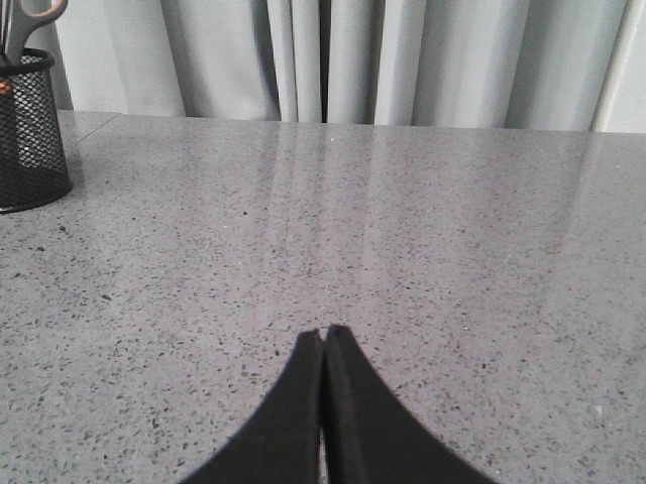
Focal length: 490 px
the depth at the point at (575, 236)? 34.8 cm
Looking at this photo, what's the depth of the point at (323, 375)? 9.0 cm
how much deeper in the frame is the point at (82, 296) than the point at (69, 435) 7.8 cm
